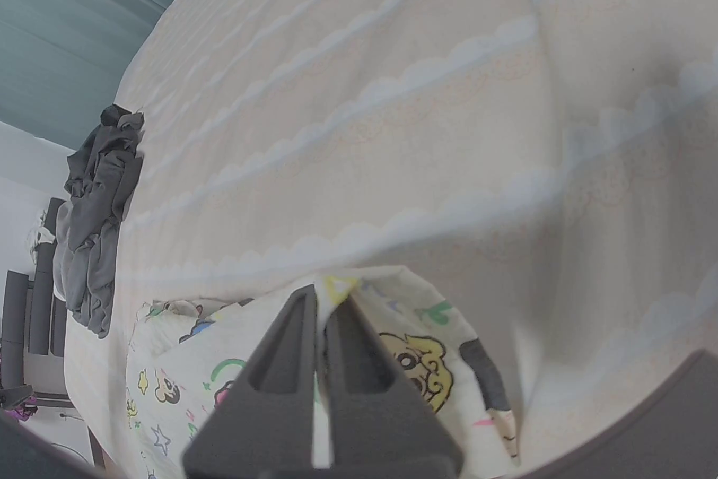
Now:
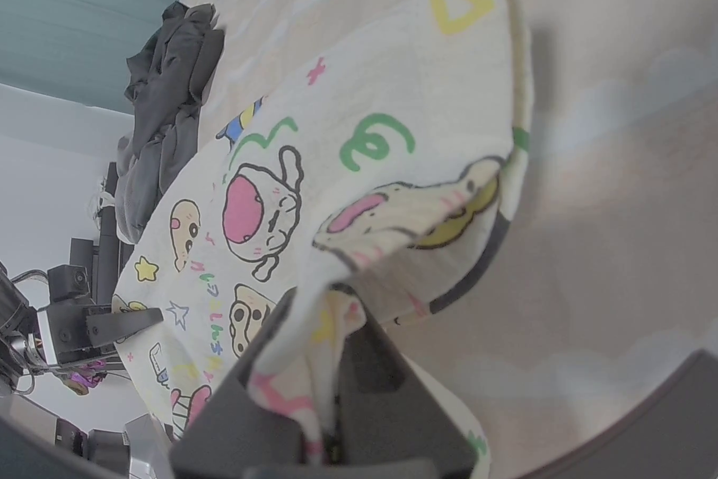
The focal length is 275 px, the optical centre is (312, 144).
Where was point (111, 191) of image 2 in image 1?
[50, 228]
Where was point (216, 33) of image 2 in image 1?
[136, 160]
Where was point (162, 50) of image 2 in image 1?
[95, 157]
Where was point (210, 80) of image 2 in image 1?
[129, 201]
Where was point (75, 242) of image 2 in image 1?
[11, 274]
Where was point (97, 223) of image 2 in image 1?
[34, 257]
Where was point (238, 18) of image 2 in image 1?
[150, 159]
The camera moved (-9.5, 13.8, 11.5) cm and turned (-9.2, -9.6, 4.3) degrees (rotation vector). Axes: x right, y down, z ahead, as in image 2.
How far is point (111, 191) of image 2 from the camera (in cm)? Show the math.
Same point in image 1: (50, 228)
Lens distortion: too large to triangulate
Depth by eye ≈ 189.9 cm
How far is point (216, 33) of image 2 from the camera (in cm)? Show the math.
Same point in image 1: (136, 160)
Lens distortion: too large to triangulate
Depth by eye ≈ 36.4 cm
